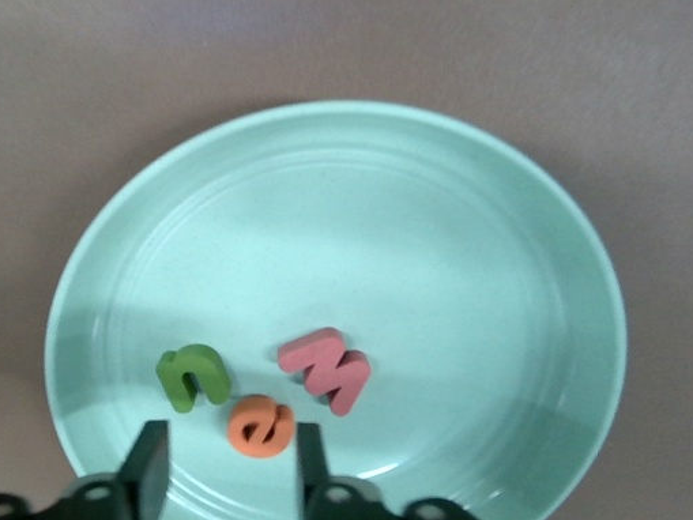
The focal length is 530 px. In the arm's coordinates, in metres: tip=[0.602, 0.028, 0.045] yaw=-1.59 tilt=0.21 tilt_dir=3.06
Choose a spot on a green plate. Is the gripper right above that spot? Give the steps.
Green plate: at (384, 222)
Spot straight below the gripper: (241, 378)
Gap right in the image ≈ 0.052 m
Gap up in the image ≈ 0.063 m
Image right, in the arm's axes = (cos(yaw), sin(yaw)) = (cos(-1.59), sin(-1.59)) = (-0.019, -1.000)
Image up, in the arm's axes = (-sin(yaw), cos(yaw)) = (1.000, -0.019)
Move = gap right × image right + gap up × image up = 0.052 × (-0.019, -1.000) + 0.063 × (1.000, -0.019) = (0.062, -0.053) m
New position = tip + move = (0.602, 0.028) + (0.062, -0.053) = (0.664, -0.025) m
Distance to move = √(0.062² + (-0.053)²) = 0.082 m
Lined up (within 0.02 m)? 0.082 ≥ 0.02, so no
